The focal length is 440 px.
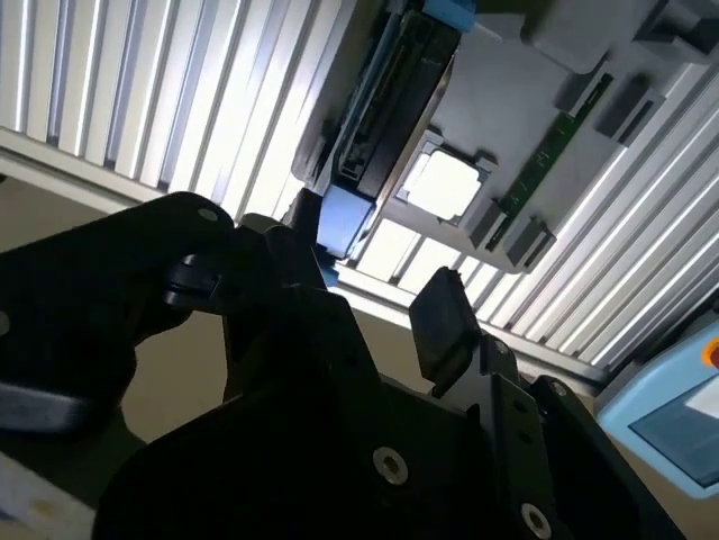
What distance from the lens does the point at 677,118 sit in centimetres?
31.2

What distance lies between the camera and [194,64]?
0.292m

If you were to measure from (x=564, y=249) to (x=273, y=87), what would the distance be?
260 millimetres

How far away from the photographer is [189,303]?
9.2 centimetres

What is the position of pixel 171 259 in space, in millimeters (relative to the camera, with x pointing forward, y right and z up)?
(85, -36, 3)

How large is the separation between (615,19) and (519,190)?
0.168m

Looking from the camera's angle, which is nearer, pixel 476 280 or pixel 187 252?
pixel 187 252

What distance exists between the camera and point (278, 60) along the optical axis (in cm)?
29.1

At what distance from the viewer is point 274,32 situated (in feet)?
0.928

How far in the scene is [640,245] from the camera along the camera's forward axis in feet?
1.197

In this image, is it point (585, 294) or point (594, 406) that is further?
point (594, 406)

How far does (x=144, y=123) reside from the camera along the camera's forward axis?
1.021 feet

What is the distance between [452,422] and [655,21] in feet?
1.026

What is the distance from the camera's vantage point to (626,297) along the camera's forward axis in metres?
0.392

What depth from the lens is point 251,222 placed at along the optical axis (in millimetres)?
115

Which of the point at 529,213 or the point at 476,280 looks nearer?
the point at 529,213

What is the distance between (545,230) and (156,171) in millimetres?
296

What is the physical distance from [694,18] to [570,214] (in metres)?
0.140

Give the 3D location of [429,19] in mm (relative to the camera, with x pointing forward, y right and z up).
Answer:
(146, 23, 84)

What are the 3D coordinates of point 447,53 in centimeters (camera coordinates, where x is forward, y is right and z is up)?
(15.2, 3.0, 7.6)

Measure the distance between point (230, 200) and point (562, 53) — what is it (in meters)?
0.253

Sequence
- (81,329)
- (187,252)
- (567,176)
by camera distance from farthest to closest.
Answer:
(567,176) → (187,252) → (81,329)

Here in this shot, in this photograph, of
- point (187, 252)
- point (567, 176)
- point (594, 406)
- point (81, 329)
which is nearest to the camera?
point (81, 329)
